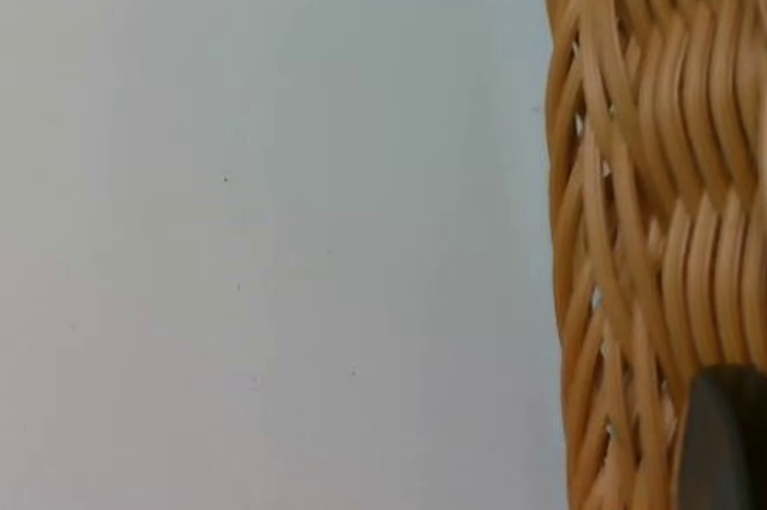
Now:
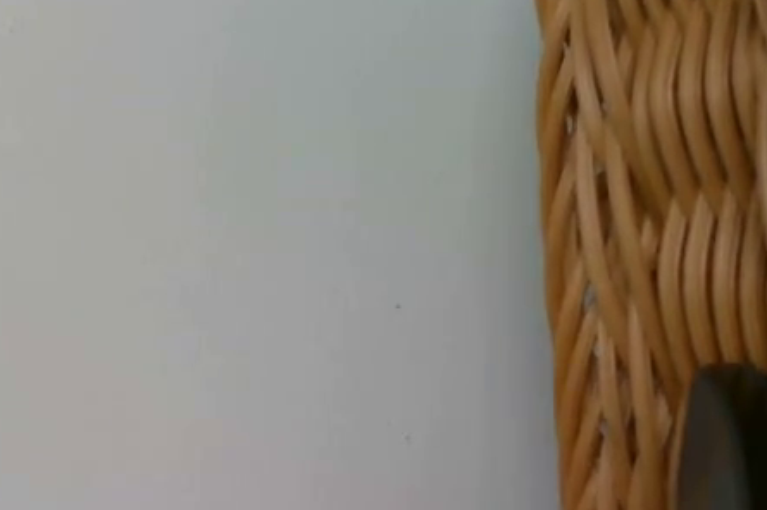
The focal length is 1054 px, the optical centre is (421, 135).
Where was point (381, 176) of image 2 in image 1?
[231, 100]
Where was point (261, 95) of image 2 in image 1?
[114, 33]
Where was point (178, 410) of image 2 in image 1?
[46, 288]
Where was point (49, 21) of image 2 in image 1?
out of view
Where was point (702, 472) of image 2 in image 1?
on the gripper
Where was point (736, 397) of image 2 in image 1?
on the gripper
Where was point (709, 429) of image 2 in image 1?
on the gripper
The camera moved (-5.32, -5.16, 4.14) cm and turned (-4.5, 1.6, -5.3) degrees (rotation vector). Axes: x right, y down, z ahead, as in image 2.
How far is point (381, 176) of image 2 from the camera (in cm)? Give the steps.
Match in image 1: (231, 100)
Lens distortion: small
Without the rotation = (231, 100) rotated by (4.5, -1.6, 5.3) degrees = (207, -3)
Parallax in y = -3 - 176 = -179 px
Pixels from centre = -3 - 135 = -138 px
Depth = (focal length × move down - pixels from centre × move ahead) / parallax = (1054 × (-5.16) - (-138) × 4.14) / (-179) = (-5438.64 - (-571.32)) / (-179) = -4867.32 / (-179) = 27.2 cm
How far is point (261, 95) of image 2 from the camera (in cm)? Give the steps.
Match in image 1: (114, 33)
Lens distortion: small
Without the rotation = (114, 33) rotated by (4.5, -1.6, 5.3) degrees = (93, -83)
Parallax in y = -83 - 95 = -178 px
Pixels from centre = -83 - 135 = -218 px
Depth = (focal length × move down - pixels from centre × move ahead) / parallax = (1054 × (-5.16) - (-218) × 4.14) / (-178) = (-5438.64 - (-902.52)) / (-178) = -4536.12 / (-178) = 25.5 cm
